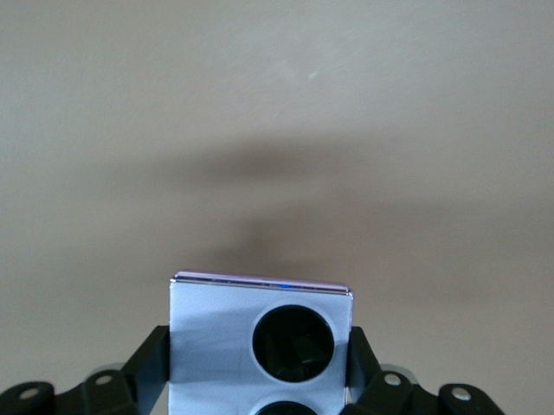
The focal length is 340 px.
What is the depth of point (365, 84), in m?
0.231
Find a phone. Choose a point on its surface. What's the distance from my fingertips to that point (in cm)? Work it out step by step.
Where the fingertips would meet: at (258, 337), depth ≈ 16.4 cm
Phone: at (258, 343), depth ≈ 12.9 cm
Ahead = object depth − fingertip depth = 12.9 − 16.4 = -3.5 cm
Right of the fingertips ≈ 0.2 cm
Down from the fingertips ≈ -1.1 cm
Distance = √(ahead² + right² + down²) = √((-3.5)² + 0.2² + (-1.1)²) = 3.7 cm
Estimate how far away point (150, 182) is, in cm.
25.8
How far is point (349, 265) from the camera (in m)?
0.271
